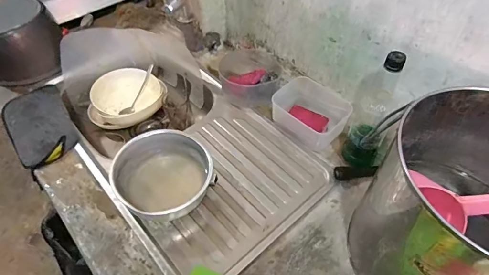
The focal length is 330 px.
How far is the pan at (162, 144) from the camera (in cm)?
67.1
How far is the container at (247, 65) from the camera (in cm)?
85.3
